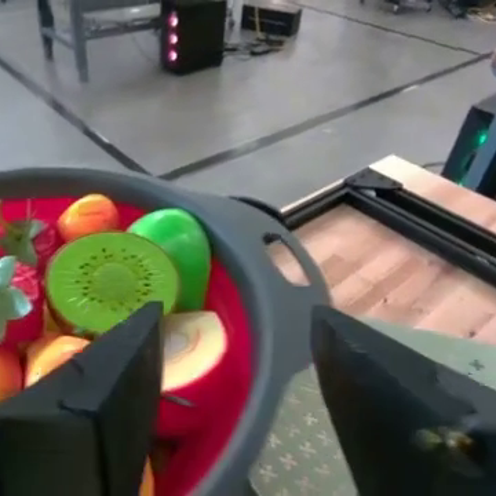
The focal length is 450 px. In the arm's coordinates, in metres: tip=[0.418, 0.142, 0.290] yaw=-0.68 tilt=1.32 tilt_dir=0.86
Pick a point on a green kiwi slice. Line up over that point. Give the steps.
Green kiwi slice: at (112, 273)
Going straight down, the gripper lands at: (206, 458)
Error right in the picture ≈ -0.040 m
Error up in the picture ≈ 0.059 m
Picture right, in the arm's axes = (cos(yaw), sin(yaw)) = (cos(-0.68), sin(-0.68)) = (0.778, -0.629)
Picture up, in the arm's axes = (-sin(yaw), cos(yaw)) = (0.629, 0.778)
Move = error right × picture right + error up × picture up = -0.040 × (0.778, -0.629) + 0.059 × (0.629, 0.778) = (0.006, 0.071) m
Goal = tip + move = (0.418, 0.142) + (0.006, 0.071) = (0.424, 0.213) m
Length of the move = √(0.006² + 0.071²) = 0.071 m
Lined up before moving (within 0.02 m)? 0.071 ≥ 0.02, so no
